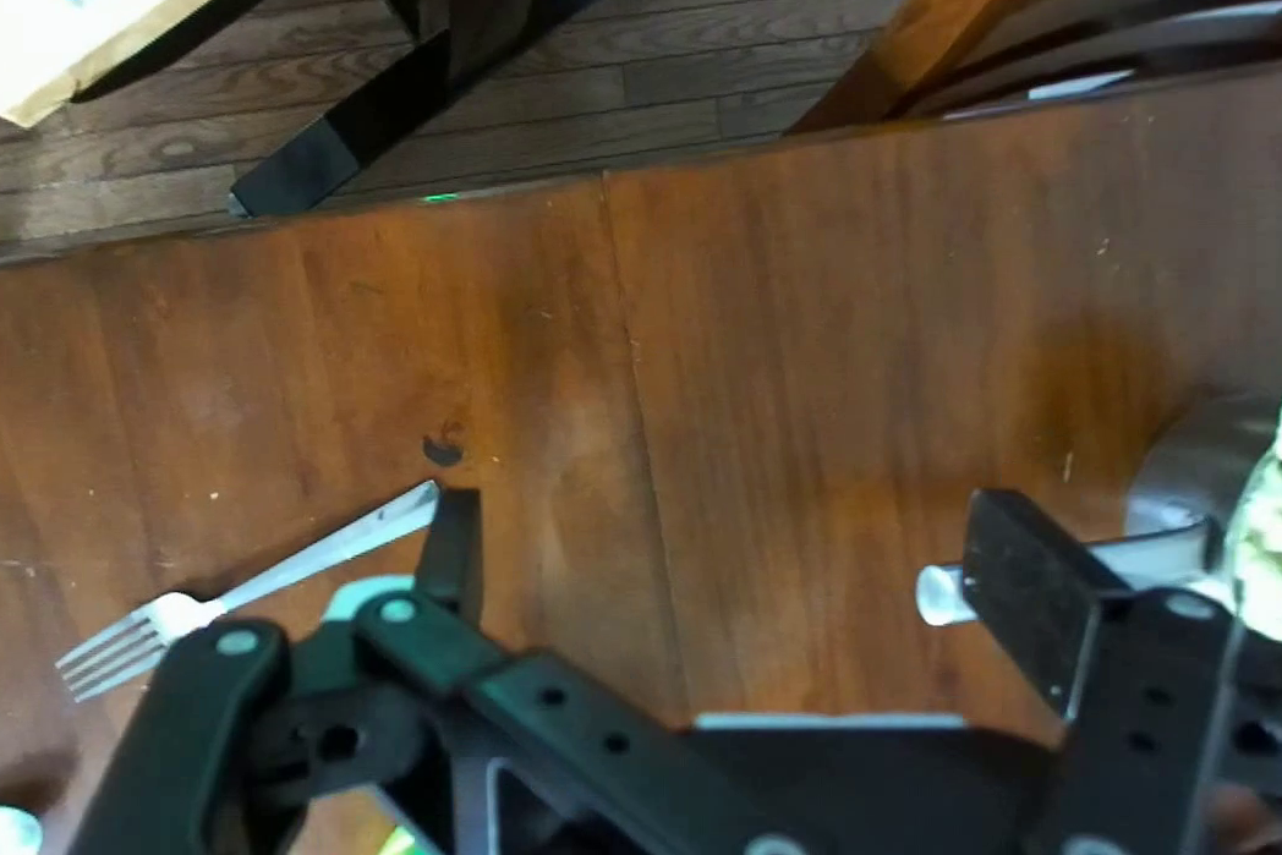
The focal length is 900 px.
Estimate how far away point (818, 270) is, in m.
0.438
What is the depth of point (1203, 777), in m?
0.080
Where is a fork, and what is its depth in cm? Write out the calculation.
Position in the image: (259, 592)
Endpoints: (63, 681), (440, 486)
Apparent size = √((440 - 63)² + (681 - 486)²) = 424 px
Actual size ≈ 19.7 cm
Distance from the camera = focal length · actual size / apparent size = 900 · 19.7 / 424 = 41.8 cm
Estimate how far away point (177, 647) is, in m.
0.108
